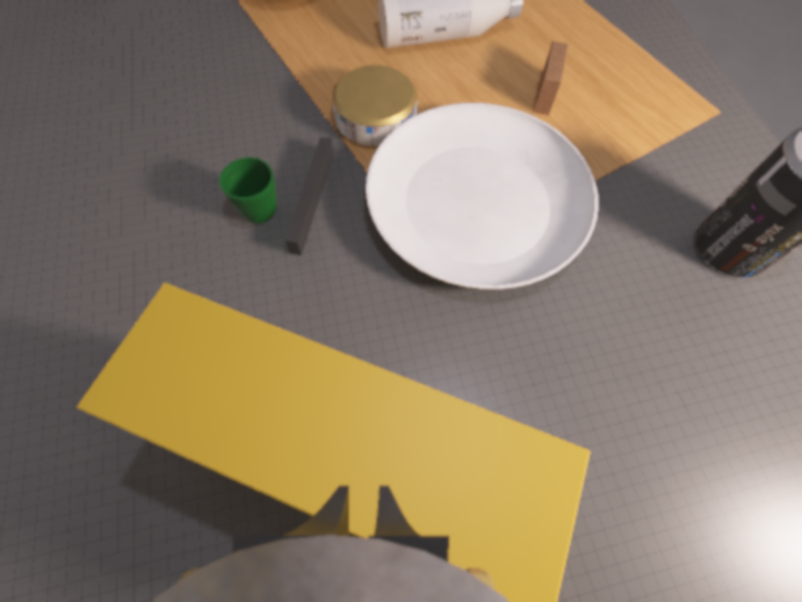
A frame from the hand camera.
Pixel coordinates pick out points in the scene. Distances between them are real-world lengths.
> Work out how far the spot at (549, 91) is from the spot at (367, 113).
about 18.7 centimetres
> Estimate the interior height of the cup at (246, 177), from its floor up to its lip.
about 4.1 centimetres
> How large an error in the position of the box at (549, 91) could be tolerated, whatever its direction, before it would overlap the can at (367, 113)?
about 12.6 centimetres
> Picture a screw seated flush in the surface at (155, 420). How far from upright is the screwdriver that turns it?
about 0°
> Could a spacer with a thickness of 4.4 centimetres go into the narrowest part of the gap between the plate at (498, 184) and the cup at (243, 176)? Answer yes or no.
yes
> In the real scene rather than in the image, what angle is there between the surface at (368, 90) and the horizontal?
about 0°
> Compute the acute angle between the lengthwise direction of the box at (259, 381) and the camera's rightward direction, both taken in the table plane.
about 22°
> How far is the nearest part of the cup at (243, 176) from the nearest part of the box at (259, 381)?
about 12.8 centimetres
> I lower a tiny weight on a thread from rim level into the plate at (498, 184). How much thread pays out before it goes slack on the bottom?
about 2.3 centimetres
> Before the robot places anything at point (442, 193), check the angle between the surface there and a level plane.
about 0°
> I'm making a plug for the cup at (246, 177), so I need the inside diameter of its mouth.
about 4.3 centimetres
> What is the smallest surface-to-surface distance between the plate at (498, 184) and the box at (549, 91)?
about 3.4 centimetres
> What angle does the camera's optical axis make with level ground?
about 64°
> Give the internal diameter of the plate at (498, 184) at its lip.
about 20.6 centimetres
